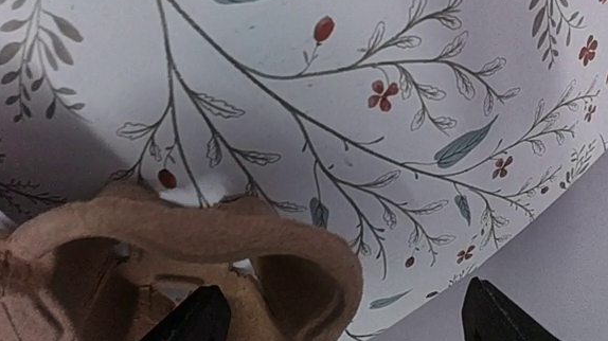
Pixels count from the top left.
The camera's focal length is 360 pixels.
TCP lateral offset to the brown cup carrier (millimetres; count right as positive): -79
